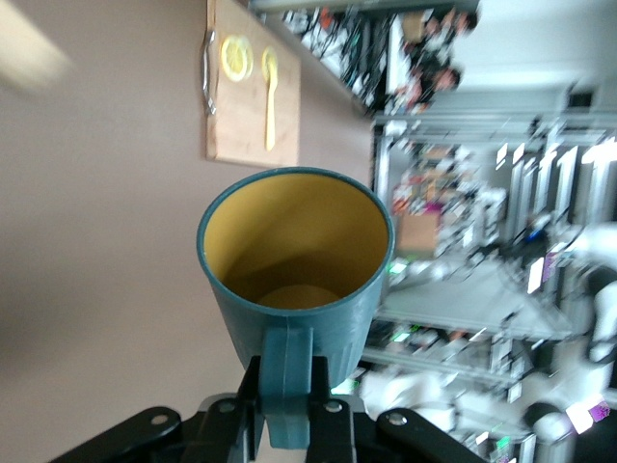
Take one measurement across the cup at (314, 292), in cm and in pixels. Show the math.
Real span ~ 10.5 cm
Endpoints: (267, 171), (347, 375)
Span in the image = sqrt((347 - 267)**2 + (375 - 171)**2) = 219 px
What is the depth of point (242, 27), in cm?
58.5
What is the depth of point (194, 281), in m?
0.55
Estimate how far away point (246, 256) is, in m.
0.19
